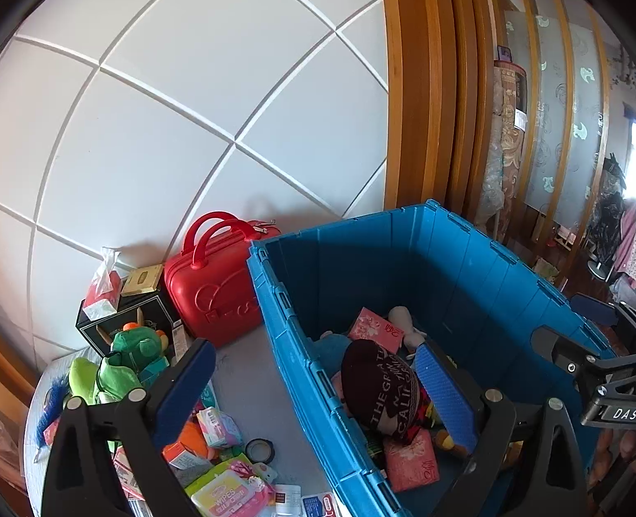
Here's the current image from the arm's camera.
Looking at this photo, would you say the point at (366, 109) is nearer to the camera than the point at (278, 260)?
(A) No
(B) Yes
(A)

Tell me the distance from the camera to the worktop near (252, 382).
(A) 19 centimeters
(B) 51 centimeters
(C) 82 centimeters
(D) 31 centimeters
(B)

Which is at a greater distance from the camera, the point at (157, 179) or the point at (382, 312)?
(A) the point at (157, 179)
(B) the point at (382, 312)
(B)

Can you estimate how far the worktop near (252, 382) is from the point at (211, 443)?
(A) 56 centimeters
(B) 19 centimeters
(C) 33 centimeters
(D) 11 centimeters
(B)

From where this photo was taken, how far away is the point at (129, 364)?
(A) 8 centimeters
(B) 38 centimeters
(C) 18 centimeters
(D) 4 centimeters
(B)

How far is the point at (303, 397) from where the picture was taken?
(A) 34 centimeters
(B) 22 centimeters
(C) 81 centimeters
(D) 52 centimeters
(B)

